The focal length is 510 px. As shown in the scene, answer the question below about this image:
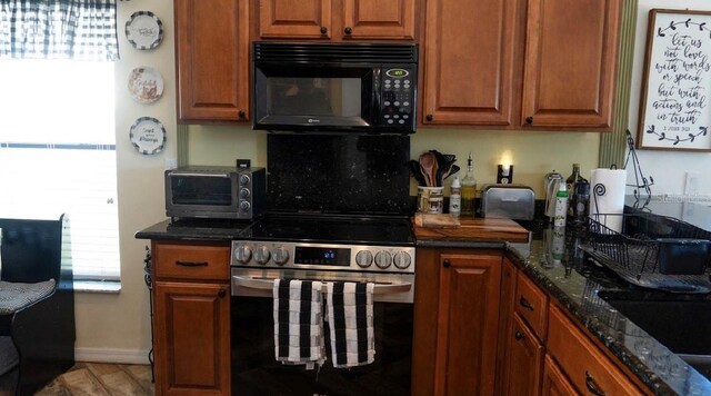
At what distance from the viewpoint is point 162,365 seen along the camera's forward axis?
7.64ft

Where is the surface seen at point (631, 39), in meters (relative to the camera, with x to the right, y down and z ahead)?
(1.40, -0.80, 2.56)

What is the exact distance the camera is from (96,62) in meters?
2.83

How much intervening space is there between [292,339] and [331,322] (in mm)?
181

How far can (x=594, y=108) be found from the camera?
2.36m

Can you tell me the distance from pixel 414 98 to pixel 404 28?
0.34 meters

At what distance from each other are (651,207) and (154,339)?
253 cm

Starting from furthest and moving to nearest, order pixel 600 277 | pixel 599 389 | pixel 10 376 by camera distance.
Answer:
pixel 10 376 > pixel 600 277 > pixel 599 389

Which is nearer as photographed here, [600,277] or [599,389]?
[599,389]

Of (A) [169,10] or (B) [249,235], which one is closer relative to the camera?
(B) [249,235]

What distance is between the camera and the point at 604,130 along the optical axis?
7.86ft

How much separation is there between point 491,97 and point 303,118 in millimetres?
889

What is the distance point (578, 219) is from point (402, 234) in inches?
36.4

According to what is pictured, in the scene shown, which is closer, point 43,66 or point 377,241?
point 377,241

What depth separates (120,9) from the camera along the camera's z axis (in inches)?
107

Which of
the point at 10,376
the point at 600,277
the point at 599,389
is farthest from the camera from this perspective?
the point at 10,376

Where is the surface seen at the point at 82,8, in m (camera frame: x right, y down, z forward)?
(-1.46, -1.01, 2.71)

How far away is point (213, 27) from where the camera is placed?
95.0 inches

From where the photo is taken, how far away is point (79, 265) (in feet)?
9.85

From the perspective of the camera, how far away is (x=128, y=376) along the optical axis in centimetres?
282

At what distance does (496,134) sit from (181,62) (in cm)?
165

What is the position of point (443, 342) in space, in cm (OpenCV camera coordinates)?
(39, 63, 223)

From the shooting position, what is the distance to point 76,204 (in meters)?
2.95
